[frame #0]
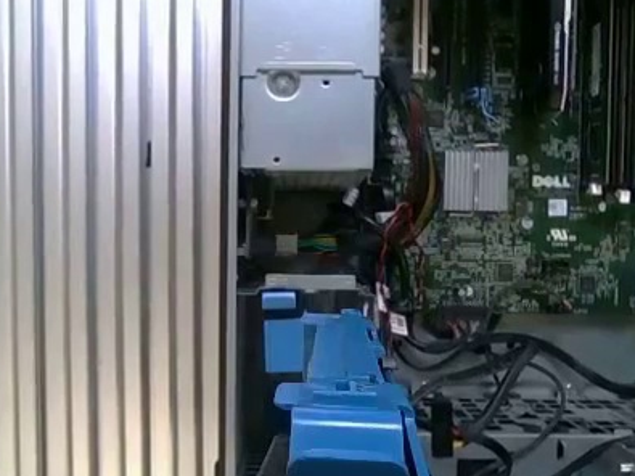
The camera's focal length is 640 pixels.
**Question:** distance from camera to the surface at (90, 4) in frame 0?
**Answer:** approximately 45.9 centimetres

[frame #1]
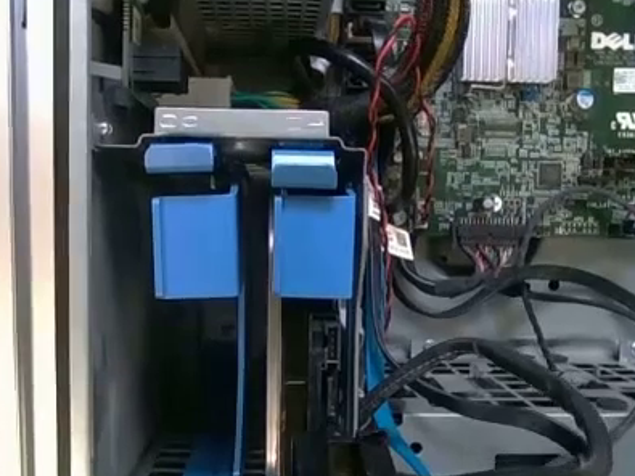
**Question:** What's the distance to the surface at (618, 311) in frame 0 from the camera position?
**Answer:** approximately 45.9 centimetres

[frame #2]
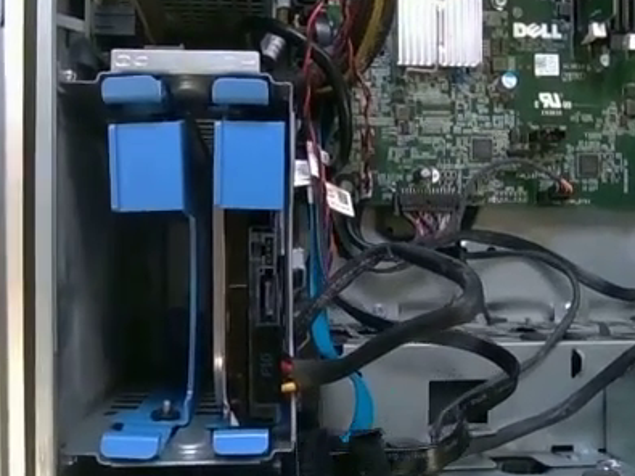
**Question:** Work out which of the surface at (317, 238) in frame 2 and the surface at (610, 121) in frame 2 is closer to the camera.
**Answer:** the surface at (317, 238) in frame 2

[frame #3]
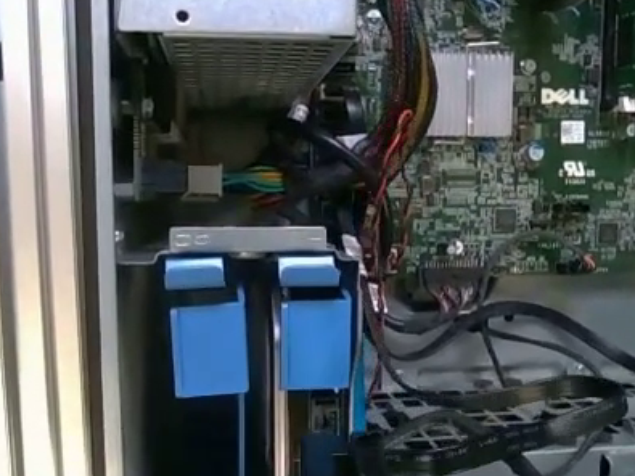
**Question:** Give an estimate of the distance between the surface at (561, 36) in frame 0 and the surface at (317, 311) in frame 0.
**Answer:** approximately 22.0 centimetres

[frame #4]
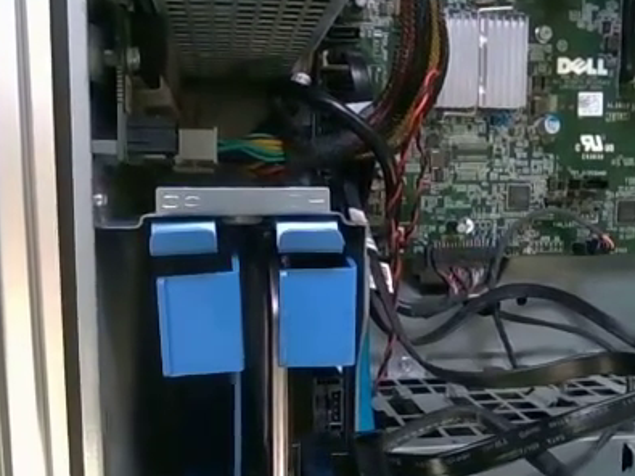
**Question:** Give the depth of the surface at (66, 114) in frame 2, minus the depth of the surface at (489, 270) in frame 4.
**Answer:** -12.9 centimetres

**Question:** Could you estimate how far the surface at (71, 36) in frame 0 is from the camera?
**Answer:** approximately 45.8 centimetres

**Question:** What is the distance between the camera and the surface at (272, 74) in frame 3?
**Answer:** approximately 22.0 centimetres

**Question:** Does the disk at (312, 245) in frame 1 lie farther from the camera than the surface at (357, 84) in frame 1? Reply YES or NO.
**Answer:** NO

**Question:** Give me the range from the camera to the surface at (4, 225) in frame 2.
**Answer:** approximately 32.9 centimetres

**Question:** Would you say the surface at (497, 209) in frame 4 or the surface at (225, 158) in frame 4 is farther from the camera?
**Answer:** the surface at (497, 209) in frame 4

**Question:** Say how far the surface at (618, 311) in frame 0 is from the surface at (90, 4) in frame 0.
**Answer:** approximately 43.8 centimetres

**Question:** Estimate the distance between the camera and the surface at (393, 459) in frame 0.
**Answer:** approximately 10.1 centimetres

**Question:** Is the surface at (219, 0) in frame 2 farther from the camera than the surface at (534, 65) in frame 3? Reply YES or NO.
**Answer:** NO

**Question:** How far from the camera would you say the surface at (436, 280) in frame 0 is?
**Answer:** approximately 45.0 centimetres

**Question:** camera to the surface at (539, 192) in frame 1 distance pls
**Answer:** approximately 30.9 centimetres

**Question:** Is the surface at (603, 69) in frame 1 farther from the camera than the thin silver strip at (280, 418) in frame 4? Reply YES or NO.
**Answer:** YES

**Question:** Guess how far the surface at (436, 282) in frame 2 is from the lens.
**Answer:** approximately 34.6 centimetres

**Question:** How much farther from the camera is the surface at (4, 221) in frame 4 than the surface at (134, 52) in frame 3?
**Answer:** 11.5 centimetres

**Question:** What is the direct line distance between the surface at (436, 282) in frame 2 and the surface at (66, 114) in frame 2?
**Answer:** approximately 21.9 centimetres

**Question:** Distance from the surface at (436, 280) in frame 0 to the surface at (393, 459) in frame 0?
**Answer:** approximately 35.6 centimetres

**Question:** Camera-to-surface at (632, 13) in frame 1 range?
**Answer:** approximately 31.0 centimetres

